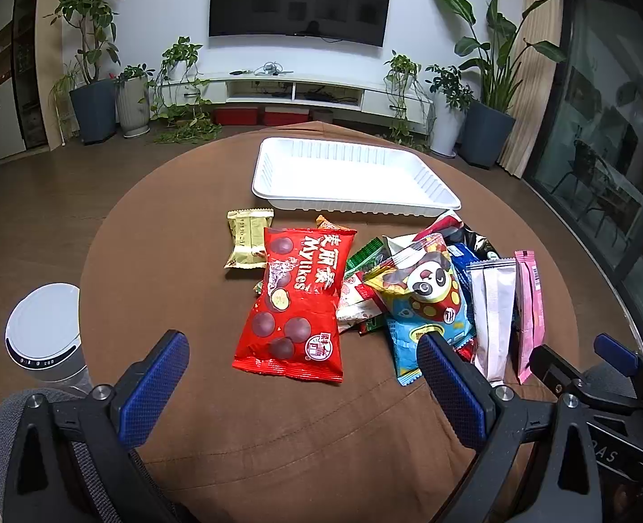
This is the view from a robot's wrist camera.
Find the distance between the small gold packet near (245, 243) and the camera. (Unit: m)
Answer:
The camera is 0.300 meters from the small gold packet near (245, 243).
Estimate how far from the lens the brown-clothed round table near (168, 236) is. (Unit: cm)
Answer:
31.4 centimeters or so.
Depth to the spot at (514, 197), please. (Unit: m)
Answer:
1.821 meters, roughly.
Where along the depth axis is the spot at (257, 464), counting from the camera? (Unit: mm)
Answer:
Somewhere near 161 millimeters.
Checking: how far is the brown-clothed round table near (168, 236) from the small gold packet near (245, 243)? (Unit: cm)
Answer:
Around 11.2 centimeters, point to point.
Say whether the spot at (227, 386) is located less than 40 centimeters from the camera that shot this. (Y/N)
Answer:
Y.
